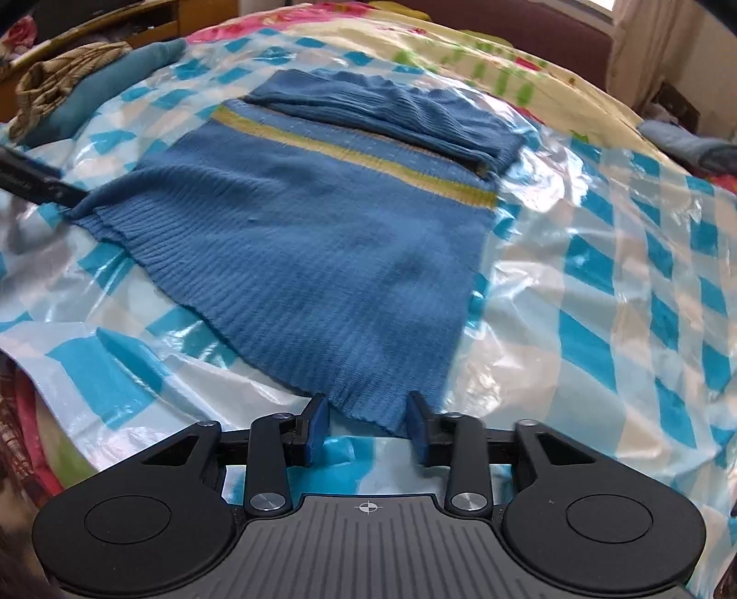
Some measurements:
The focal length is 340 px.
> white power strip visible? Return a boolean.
false
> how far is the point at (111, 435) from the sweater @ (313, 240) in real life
16.5 cm
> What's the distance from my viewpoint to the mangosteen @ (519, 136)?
I don't see the mangosteen anywhere in the frame.
